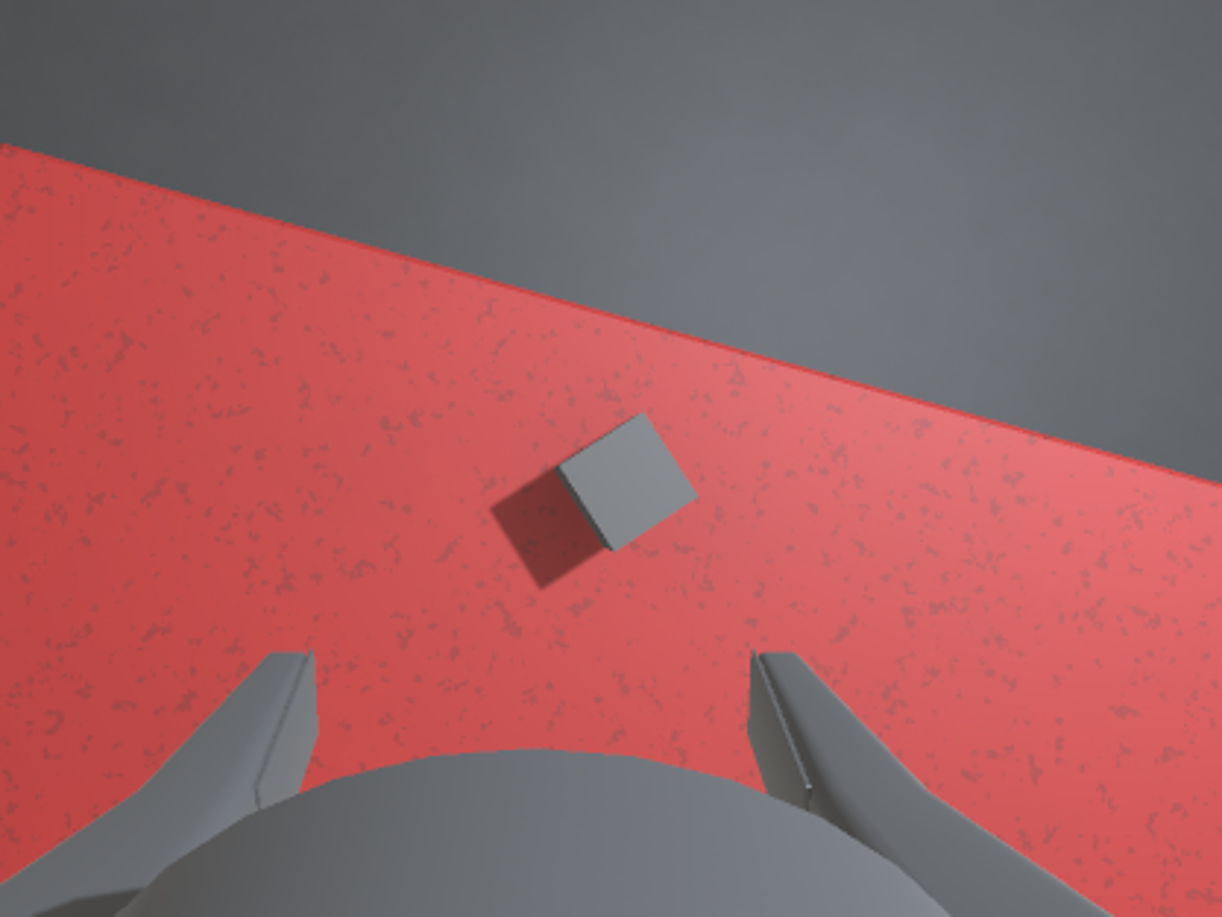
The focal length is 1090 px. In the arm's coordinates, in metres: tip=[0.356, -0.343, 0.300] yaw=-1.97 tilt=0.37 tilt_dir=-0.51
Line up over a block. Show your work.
Block: pixel (625, 481)
Spot straight below the gripper: (505, 583)
Offset right in the image: about 0.037 m
Offset up in the image: about 0.034 m
Image right, in the arm's axes = (cos(yaw), sin(yaw)) = (cos(-1.97), sin(-1.97)) = (-0.389, -0.921)
Image up, in the arm's axes = (-sin(yaw), cos(yaw)) = (0.921, -0.389)
Move = offset right * image right + offset up * image up = 0.037 * (-0.389, -0.921) + 0.034 * (0.921, -0.389) = (0.017, -0.047) m
Goal = tip + move = (0.356, -0.343) + (0.017, -0.047) = (0.373, -0.390) m
Length of the move = sqrt(0.017^2 + (-0.047)^2) = 0.050 m
Already lined up (within 0.02 m)? 0.050 >= 0.02, so no
